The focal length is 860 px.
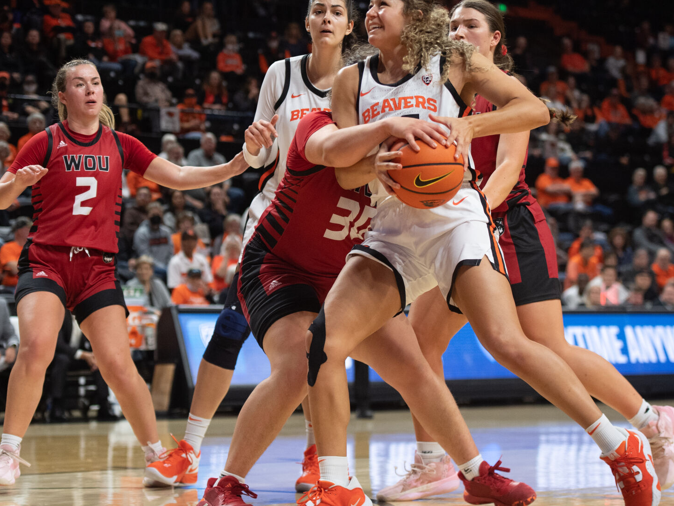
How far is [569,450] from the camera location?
551 centimetres

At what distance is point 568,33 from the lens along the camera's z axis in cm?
2002

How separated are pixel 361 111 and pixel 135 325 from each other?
242 inches

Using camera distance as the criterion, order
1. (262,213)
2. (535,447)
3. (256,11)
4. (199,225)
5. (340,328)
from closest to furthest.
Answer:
(340,328)
(262,213)
(535,447)
(199,225)
(256,11)

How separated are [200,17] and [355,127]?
12384 millimetres

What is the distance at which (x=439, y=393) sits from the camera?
11.1ft

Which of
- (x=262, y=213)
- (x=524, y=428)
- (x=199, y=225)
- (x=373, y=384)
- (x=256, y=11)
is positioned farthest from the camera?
(x=256, y=11)

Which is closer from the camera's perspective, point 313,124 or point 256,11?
point 313,124

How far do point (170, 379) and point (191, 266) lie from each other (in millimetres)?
2150

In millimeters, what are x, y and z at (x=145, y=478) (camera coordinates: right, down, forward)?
(-925, 1090, 4184)

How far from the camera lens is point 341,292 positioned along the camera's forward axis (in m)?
3.13

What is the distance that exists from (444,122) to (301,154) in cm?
63

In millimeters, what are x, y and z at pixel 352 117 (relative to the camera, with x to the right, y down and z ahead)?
(59, -514, 3260)

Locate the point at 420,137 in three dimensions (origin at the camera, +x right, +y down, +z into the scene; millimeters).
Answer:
(285, -394, 2931)

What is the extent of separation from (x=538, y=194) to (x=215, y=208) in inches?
218

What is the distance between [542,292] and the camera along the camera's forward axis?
3.71 meters

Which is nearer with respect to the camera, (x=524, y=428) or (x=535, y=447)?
(x=535, y=447)

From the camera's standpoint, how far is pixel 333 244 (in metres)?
3.47

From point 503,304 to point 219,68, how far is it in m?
12.0

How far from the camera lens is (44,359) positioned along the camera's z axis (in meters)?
4.08

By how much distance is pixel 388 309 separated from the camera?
3.20 m

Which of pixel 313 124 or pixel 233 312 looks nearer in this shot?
pixel 313 124

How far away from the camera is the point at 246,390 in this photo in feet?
26.6
